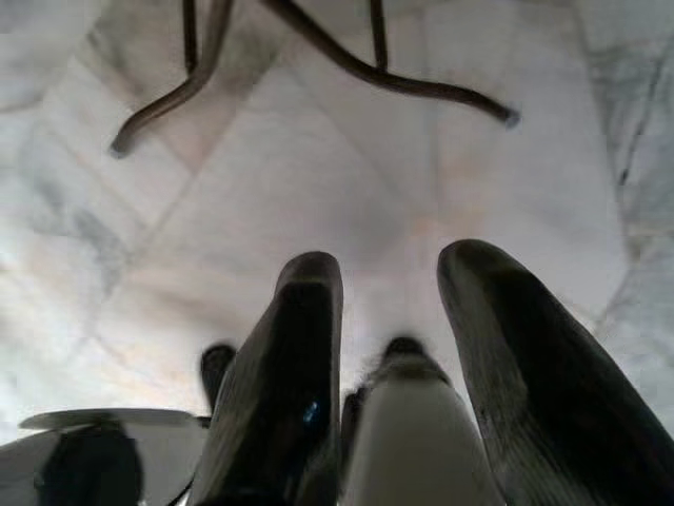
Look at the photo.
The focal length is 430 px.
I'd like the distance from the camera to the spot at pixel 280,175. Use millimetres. 664 millimetres.
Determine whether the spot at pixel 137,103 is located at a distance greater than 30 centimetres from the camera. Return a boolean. True
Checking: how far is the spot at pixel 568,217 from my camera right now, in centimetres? 63.6 centimetres.
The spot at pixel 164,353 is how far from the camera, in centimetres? 65.2 centimetres.
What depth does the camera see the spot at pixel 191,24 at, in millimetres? 699 millimetres.
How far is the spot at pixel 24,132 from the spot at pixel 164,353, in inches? 17.8 inches.
